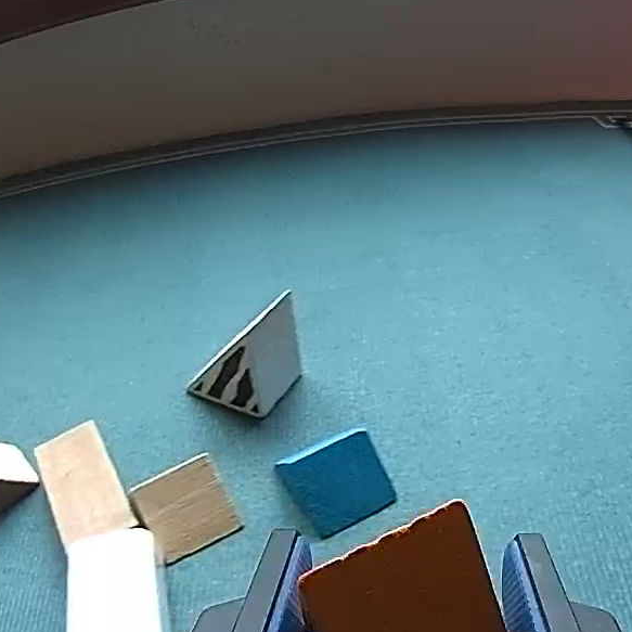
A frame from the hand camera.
If the camera image were flipped horizontally, on which side of the long tan block at (82, 482) would the blue block at (337, 482) appear, right or left?
Left.
Shifting my gaze from the long tan block at (82, 482) to the striped wedge in this shot, do my eyes move left or right?
Right.
If a printer prints this photo starting from its bottom edge, which of the long tan block at (82, 482) or the white block at (115, 607) gets printed first?
The white block.
To slide the striped wedge toward the white block at (115, 607), which way do I push it, right or left, from the camera's view?
Left.
